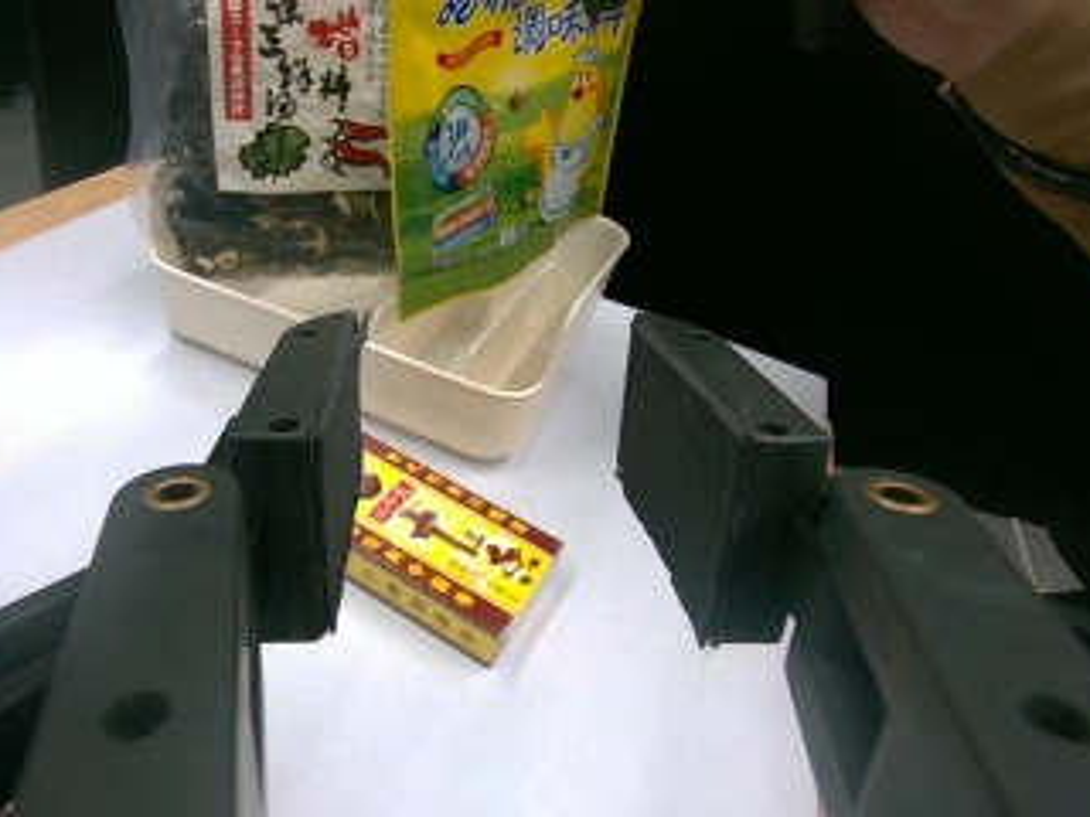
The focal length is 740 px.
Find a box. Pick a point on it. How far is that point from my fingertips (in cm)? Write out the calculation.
Where the fingertips would meet: at (478, 377), depth ≈ 10.8 cm
Box: at (454, 559), depth ≈ 29.7 cm
Forward = object depth - fingertip depth = 29.7 - 10.8 = 18.9 cm
Right of the fingertips ≈ -0.1 cm
Down from the fingertips ≈ 6.5 cm
Distance = √(forward² + right² + down²) = √(18.9² + (-0.1)² + 6.5²) = 20.0 cm
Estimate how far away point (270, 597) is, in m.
0.086
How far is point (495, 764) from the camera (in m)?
0.258
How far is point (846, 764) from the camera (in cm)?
6.9
